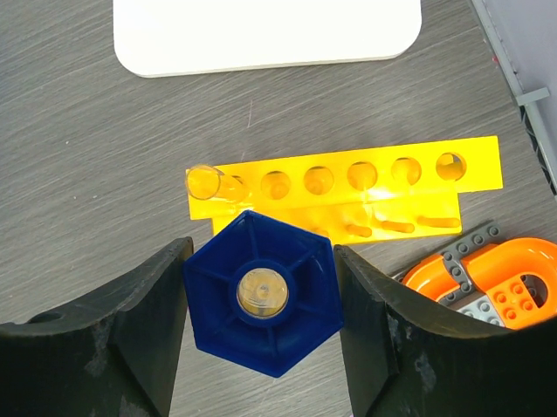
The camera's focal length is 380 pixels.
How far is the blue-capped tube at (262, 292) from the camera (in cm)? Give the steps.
Actual size ≈ 5.1 cm
Endpoints: (237, 363), (288, 224)
Size in the image = √((288 - 237)² + (363 - 224)²) = 148 px
Distance = focal length · actual size / size in the image = 380 · 5.1 / 148 = 13.1 cm
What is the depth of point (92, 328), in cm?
6.6
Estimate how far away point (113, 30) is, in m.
0.39
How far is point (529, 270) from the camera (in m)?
0.33
